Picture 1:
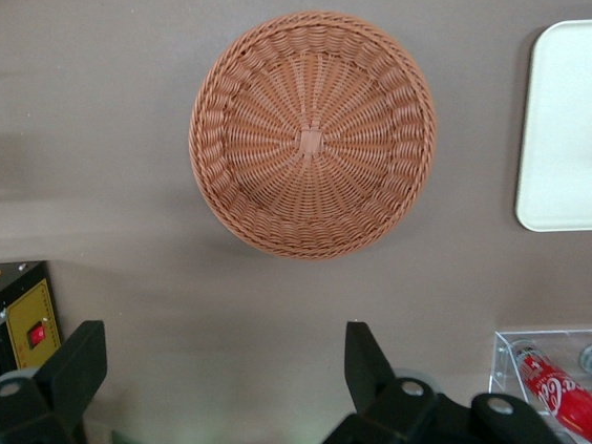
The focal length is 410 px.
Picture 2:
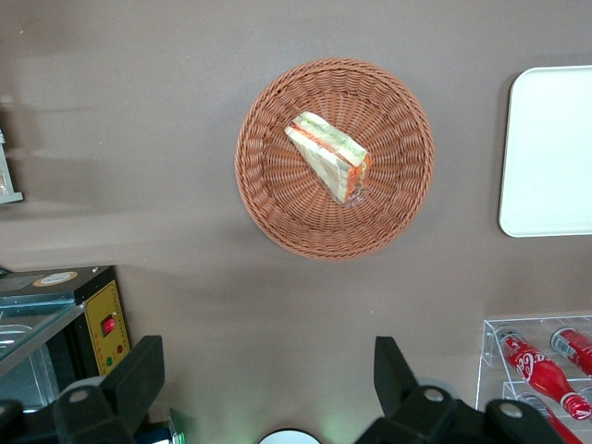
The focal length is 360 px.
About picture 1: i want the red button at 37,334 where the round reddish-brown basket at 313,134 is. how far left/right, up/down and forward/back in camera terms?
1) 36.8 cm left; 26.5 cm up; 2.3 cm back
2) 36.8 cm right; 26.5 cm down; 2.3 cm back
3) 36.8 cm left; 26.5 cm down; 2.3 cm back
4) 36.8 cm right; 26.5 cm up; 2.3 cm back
4) 36.8 cm right; 26.5 cm up; 2.3 cm back
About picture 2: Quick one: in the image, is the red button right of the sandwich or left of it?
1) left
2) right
1) left
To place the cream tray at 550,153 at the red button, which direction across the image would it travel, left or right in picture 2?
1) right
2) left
2) left
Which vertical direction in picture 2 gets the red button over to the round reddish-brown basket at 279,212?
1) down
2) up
2) up
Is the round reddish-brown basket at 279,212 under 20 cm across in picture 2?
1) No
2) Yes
1) No
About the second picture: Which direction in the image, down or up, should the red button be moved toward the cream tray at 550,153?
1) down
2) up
2) up
